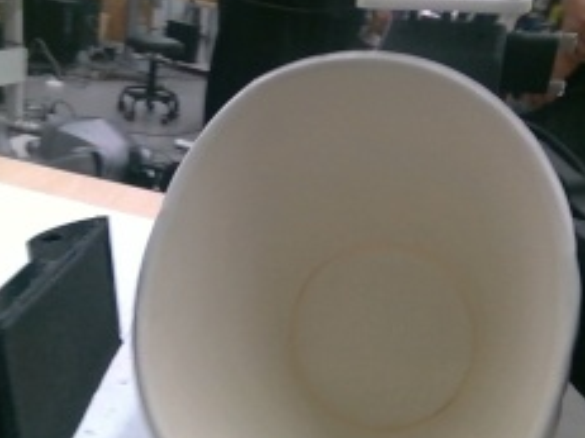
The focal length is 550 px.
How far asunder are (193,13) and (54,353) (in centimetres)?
411.4

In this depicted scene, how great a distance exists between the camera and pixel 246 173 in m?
0.108

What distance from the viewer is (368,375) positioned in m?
0.120

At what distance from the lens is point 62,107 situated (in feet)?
9.313

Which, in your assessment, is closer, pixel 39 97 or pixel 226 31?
pixel 226 31

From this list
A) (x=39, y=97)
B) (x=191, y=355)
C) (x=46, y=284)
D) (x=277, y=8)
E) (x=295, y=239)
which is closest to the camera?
(x=46, y=284)

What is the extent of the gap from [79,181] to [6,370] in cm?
55.8

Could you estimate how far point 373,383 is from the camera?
119mm

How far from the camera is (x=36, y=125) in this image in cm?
250.2

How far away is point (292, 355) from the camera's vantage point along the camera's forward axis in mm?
125

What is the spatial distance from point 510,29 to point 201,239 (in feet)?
0.459

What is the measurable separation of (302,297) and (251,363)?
2.3cm

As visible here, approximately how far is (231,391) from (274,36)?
1091mm

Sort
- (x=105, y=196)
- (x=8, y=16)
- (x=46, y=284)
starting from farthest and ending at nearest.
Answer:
(x=8, y=16) → (x=105, y=196) → (x=46, y=284)

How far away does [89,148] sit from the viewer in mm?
1885

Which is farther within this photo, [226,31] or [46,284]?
[226,31]

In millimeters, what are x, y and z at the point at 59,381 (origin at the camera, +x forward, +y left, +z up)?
(77, 34, -23)

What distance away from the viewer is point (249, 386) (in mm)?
106

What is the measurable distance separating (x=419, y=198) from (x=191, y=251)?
0.155ft

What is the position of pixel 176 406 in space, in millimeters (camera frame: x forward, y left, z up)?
(90, 19, -31)

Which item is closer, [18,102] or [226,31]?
[226,31]

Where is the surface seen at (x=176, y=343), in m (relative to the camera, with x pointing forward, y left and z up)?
(0.096, 0.021, -0.022)

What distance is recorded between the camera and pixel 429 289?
0.120 meters
